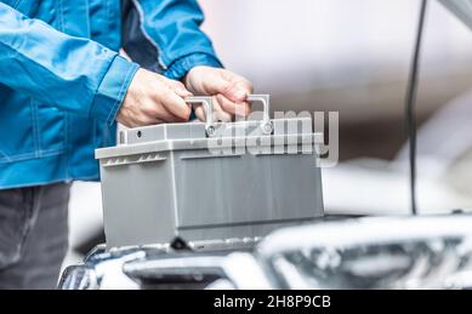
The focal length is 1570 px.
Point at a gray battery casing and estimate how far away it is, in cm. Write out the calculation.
Location: (210, 181)
Edges: (103, 193), (319, 169)
Apparent size = √((319 − 103)² + (193 − 169)²) = 217 px
Physical size ≈ 28.0 cm
Distance from the camera = focal length × physical size / apparent size = 1570 × 28.0 / 217 = 202.6 cm
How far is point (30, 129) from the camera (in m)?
2.292
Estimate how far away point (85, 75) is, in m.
2.123
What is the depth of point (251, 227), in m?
2.024
